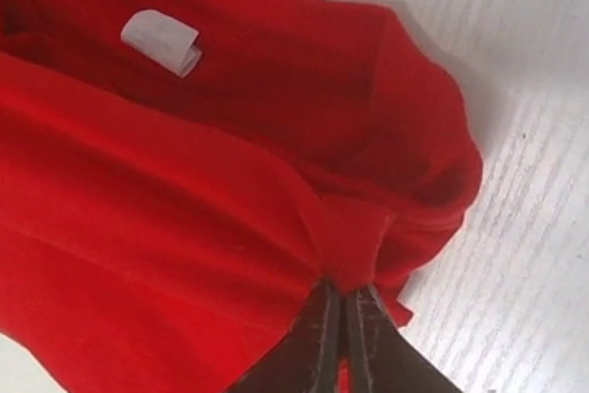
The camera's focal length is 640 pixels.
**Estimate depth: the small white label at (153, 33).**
21cm

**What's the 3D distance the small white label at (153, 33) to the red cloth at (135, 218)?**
6cm

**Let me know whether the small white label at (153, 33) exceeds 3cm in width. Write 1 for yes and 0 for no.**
0

